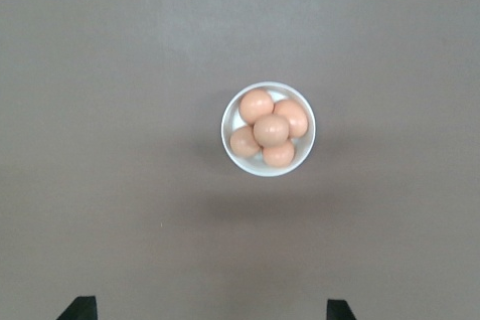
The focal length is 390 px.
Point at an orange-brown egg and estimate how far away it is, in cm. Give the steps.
Pixel: (271, 128)
Endpoints: (254, 130), (288, 130)
Apparent span = 288 − 254 = 34 px
True span ≈ 4.4 cm
Distance = focal length × true span ÷ apparent span = 390 × 4.4 ÷ 34 = 50.5 cm
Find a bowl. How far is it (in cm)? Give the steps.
Pixel: (280, 91)
Endpoints: (221, 129), (315, 129)
Apparent span = 315 − 221 = 94 px
True span ≈ 12.4 cm
Distance = focal length × true span ÷ apparent span = 390 × 12.4 ÷ 94 = 51.4 cm
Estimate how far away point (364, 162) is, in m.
0.557
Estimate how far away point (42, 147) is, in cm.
55.9
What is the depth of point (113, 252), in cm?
60.0
